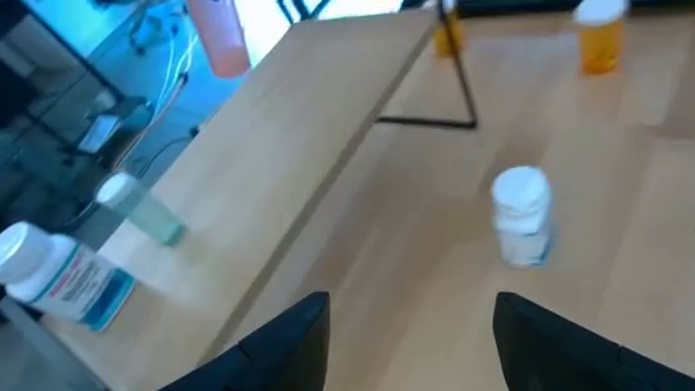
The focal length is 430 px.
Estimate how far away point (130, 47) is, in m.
4.086
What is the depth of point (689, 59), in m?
0.432
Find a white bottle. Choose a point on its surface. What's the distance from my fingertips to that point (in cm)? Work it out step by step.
Where the fingertips would meet: pixel (412, 318), depth ≈ 11.0 cm
White bottle: pixel (56, 277), depth ≈ 28.9 cm
Forward = object depth - fingertip depth = 28.9 - 11.0 = 17.9 cm
Right of the fingertips ≈ -22.4 cm
Down from the fingertips ≈ 0.4 cm
Total distance = √(forward² + right² + down²) = √(17.9² + (-22.4)² + 0.4²) = 28.7 cm
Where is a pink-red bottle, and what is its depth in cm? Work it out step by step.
Position in the image: (215, 20)
Edges: (203, 41), (241, 29)
Size in pixels = √((241 - 203)² + (41 - 29)²) = 40 px
Real size ≈ 2.2 cm
Depth = focal length × real size / size in pixels = 430 × 2.2 / 40 = 23.7 cm
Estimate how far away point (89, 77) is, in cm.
360.3
